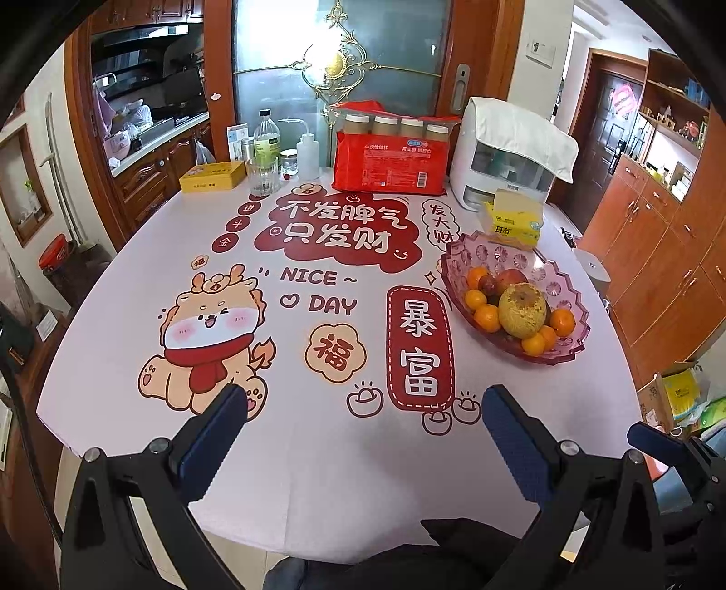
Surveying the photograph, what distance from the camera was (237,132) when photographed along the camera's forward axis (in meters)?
0.657

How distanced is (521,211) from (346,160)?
16.85 inches

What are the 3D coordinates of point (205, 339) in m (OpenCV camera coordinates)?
(-0.227, 0.046, 0.360)

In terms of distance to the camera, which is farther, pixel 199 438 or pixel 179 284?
pixel 179 284

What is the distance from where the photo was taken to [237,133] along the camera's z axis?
2.158 feet

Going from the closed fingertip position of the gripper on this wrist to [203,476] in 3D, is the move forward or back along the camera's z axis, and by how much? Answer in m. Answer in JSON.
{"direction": "back", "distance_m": 0.063}

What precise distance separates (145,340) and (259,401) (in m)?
0.229

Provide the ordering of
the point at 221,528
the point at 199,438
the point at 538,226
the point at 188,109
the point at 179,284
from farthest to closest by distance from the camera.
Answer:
the point at 188,109 → the point at 538,226 → the point at 179,284 → the point at 221,528 → the point at 199,438

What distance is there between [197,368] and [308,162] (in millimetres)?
579

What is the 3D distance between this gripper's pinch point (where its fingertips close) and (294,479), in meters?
0.213

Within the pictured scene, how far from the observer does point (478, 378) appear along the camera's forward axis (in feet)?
1.166

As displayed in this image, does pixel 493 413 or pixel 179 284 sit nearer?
pixel 493 413

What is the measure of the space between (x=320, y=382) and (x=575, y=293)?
0.452 metres

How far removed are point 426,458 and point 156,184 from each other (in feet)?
6.100

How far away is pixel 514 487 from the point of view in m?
0.255

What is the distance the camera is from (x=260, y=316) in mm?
396

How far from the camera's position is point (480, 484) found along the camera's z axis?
26.1 centimetres

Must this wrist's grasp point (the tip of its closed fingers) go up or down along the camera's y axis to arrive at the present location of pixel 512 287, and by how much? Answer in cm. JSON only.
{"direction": "up", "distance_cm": 6.1}

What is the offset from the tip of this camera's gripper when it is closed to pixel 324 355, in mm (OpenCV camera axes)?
(-48, 28, 234)

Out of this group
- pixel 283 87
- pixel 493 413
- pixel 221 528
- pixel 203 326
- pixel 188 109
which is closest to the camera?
pixel 493 413

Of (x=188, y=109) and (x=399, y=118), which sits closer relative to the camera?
(x=399, y=118)

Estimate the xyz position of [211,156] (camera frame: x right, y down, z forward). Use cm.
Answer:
(-112.1, -112.9, 164.3)

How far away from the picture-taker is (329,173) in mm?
729

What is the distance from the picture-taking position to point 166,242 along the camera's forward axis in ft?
1.643

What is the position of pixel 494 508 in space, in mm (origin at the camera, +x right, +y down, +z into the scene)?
(158, 238, 239)

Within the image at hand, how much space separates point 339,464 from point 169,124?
204.5 centimetres

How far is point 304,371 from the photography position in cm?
34.6
